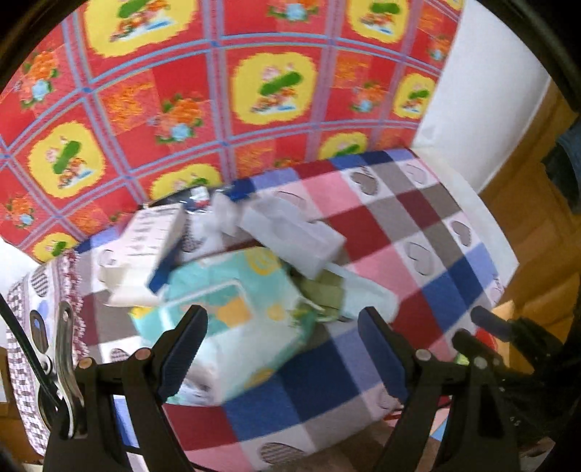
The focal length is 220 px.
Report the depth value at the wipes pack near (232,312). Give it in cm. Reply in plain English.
In camera coordinates, the wipes pack near (232,312) has a depth of 21.7 cm.
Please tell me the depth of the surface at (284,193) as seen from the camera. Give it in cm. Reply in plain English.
In camera coordinates, the surface at (284,193) has a depth of 33.8 cm.
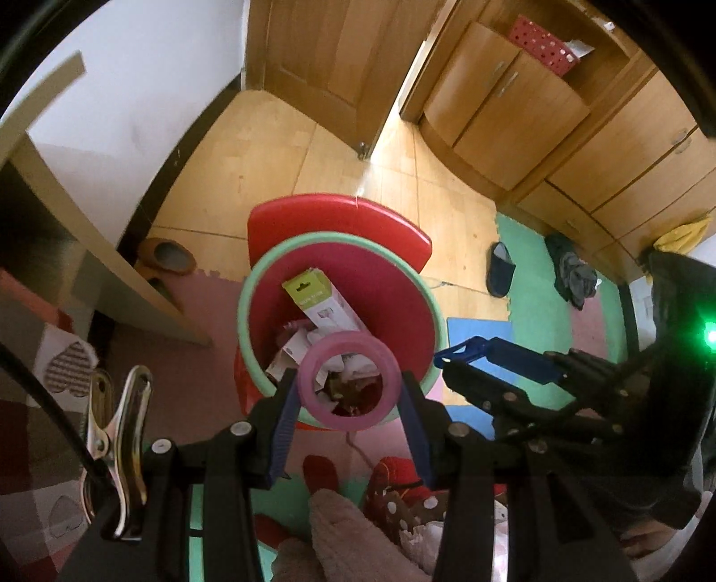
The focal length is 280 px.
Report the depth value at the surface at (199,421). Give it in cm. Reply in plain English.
In camera coordinates, the surface at (199,421) has a depth of 64.7 cm.
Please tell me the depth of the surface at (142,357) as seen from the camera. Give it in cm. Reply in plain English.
In camera coordinates, the surface at (142,357) has a depth of 65.3 cm.
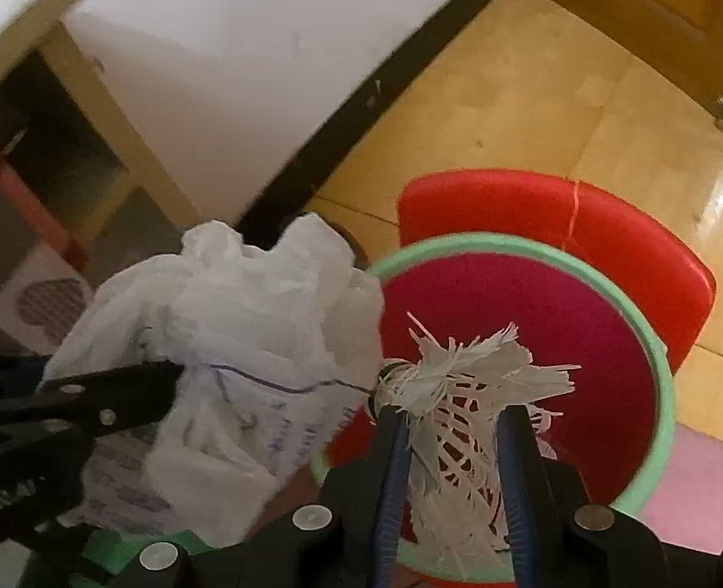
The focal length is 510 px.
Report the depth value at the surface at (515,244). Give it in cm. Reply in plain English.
In camera coordinates, the surface at (515,244) has a depth of 36.6 cm.
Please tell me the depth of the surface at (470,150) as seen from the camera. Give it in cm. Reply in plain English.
In camera coordinates, the surface at (470,150) has a depth of 107.9 cm.
